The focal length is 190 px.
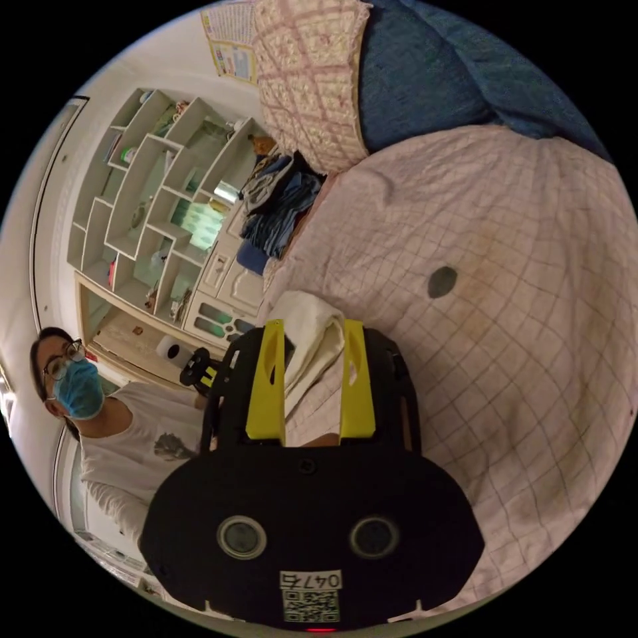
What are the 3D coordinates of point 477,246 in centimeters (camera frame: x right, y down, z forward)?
(16.8, -8.5, 15.1)

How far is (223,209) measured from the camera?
1.672m

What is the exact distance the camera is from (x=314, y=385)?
11.84 inches

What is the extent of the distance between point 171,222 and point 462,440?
300.2 cm

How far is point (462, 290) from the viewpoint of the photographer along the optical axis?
0.518 ft

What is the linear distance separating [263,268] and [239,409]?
1558 millimetres

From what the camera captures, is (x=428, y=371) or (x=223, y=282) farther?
(x=223, y=282)

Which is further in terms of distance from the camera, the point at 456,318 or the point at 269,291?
the point at 269,291

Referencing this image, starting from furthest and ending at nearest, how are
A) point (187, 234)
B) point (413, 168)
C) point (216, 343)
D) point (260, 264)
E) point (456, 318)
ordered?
point (216, 343), point (187, 234), point (260, 264), point (413, 168), point (456, 318)

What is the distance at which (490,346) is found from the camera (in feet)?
0.395

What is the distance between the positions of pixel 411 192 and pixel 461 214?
14.2 cm

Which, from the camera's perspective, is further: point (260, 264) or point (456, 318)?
point (260, 264)

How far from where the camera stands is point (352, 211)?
1.478 ft

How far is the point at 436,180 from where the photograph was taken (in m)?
0.223

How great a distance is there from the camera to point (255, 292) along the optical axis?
2053 millimetres

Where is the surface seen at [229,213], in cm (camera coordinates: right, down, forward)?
(-89.7, -108.0, 150.3)

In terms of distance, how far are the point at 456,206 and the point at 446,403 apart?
0.800 ft

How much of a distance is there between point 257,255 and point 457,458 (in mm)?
1584

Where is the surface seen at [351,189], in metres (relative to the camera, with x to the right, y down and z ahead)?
(0.097, -0.448, 0.521)

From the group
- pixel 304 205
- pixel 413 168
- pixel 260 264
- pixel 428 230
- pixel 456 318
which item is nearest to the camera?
pixel 456 318

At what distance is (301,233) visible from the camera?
0.863 meters

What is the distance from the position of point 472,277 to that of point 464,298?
0.025 m

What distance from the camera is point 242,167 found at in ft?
5.913
